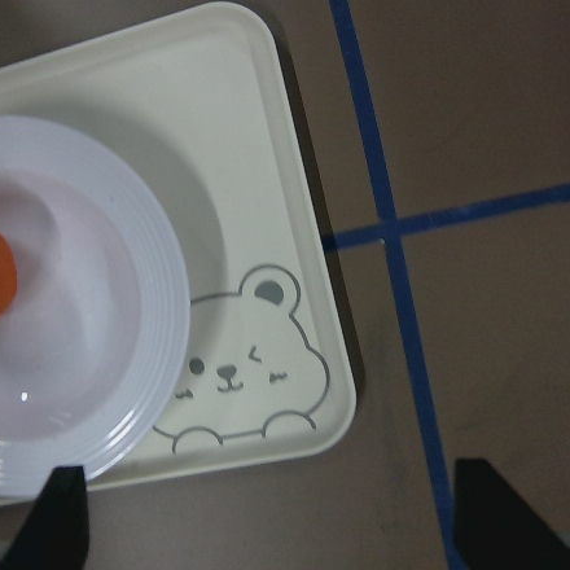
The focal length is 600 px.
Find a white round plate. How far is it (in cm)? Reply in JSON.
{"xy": [65, 381], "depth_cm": 37.4}
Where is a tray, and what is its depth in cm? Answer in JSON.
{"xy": [180, 91], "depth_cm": 35.5}
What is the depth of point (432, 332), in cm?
33.5
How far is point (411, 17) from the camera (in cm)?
33.2
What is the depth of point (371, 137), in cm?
33.8
